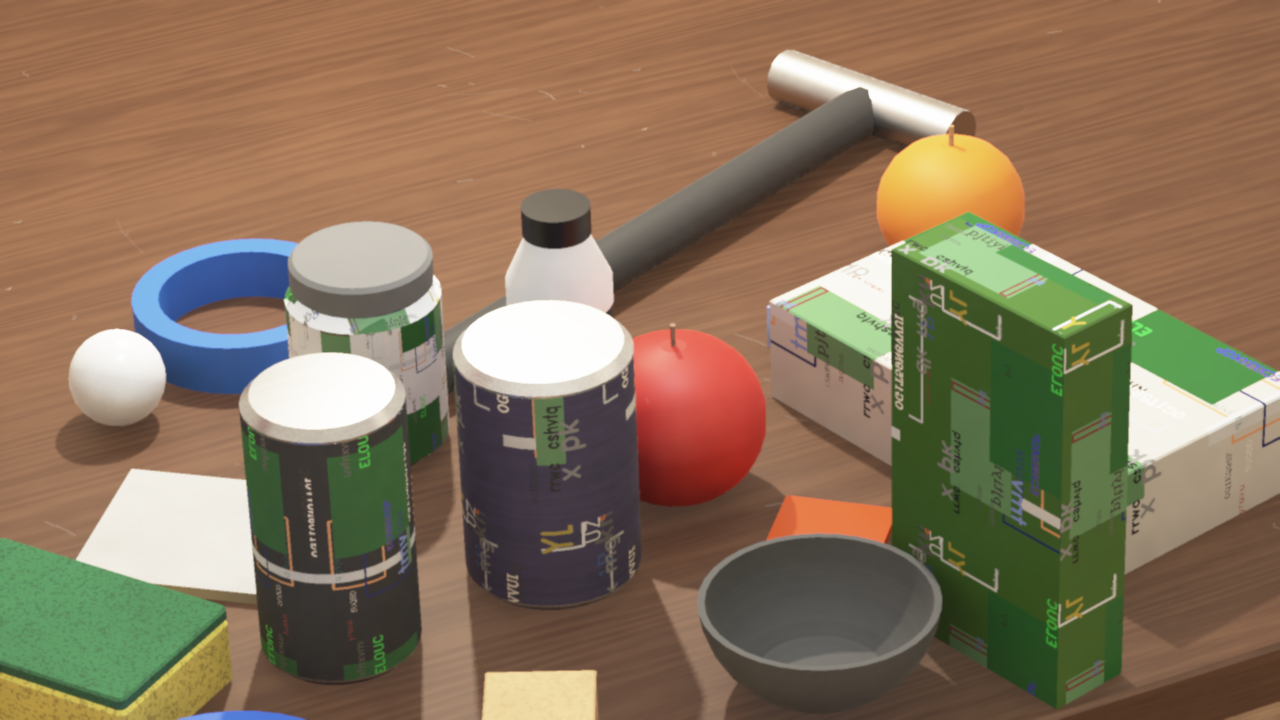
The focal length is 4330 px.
Operator: In the actual world, the bowl seen at 819,619 is how far from pixel 233,248?
Robot: 0.40 meters
Operator: How much distance separates the camera from pixel 233,248?
Robot: 2.02 meters
Operator: What is the depth value of the hammer seen at 767,164?
Robot: 2.07 meters
Operator: What's the depth to the jar seen at 375,314?
Robot: 1.84 meters
Operator: Tell which is farther away: pixel 1166,107 or pixel 1038,626.
Robot: pixel 1166,107
Operator: In this picture, how far from the camera is pixel 335,640?
Robot: 1.74 meters
Operator: Distance of the can seen at 331,517 from the lens?
Robot: 1.71 meters
